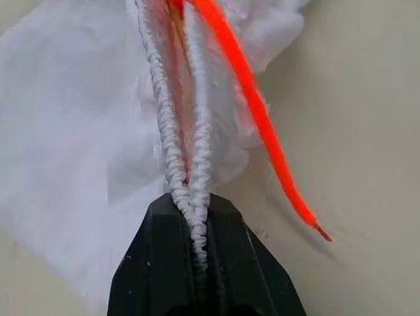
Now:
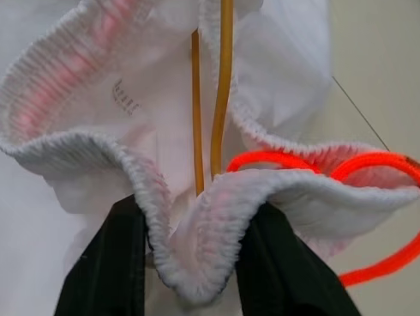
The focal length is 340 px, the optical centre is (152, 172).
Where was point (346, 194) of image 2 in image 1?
moved
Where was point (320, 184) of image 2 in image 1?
moved
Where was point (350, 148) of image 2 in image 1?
moved
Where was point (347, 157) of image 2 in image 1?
moved
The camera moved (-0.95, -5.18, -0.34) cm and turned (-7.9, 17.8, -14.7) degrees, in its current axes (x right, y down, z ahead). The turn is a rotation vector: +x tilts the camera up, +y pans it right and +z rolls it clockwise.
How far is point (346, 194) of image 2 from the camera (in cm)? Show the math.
Same point in image 1: it moved, so can't triangulate
Depth ~ 7.6 cm
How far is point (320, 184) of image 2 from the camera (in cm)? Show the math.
Same point in image 1: it moved, so can't triangulate
Depth ~ 7.4 cm
